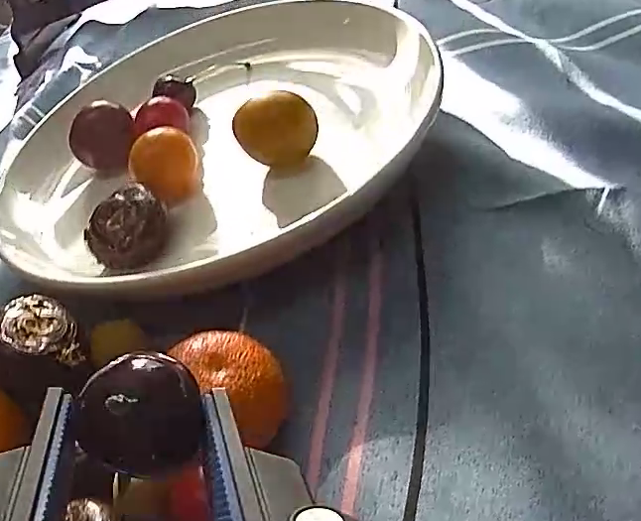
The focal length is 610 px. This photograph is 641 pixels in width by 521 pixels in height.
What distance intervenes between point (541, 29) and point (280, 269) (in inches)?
9.22

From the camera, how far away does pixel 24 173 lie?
338mm

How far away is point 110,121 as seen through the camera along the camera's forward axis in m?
0.33

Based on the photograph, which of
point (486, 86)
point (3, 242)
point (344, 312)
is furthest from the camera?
point (486, 86)

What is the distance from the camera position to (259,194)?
0.29m

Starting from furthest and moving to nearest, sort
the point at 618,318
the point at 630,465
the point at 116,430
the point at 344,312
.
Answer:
the point at 344,312, the point at 618,318, the point at 630,465, the point at 116,430

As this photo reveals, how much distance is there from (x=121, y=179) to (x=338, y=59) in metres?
0.15

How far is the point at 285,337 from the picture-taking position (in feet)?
0.76

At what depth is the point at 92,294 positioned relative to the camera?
23.0 centimetres

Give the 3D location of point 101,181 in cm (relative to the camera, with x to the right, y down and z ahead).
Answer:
(-12.8, -4.8, 34.3)

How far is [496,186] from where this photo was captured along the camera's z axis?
25.9 centimetres

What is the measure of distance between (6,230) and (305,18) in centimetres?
23.0

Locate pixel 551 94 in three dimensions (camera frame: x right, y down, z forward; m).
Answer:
(0.125, -0.083, 0.297)

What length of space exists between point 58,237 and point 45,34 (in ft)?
1.40

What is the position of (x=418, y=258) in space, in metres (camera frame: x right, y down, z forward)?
(0.039, -0.001, 0.243)

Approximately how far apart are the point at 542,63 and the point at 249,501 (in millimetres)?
309

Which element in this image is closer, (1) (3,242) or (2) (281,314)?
(2) (281,314)

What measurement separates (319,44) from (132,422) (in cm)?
31.2

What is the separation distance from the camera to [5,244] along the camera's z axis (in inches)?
10.77

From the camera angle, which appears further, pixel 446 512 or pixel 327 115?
pixel 327 115

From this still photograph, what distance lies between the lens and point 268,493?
0.09 metres

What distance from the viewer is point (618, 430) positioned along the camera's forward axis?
167 mm

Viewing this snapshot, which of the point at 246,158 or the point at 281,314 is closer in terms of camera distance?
the point at 281,314
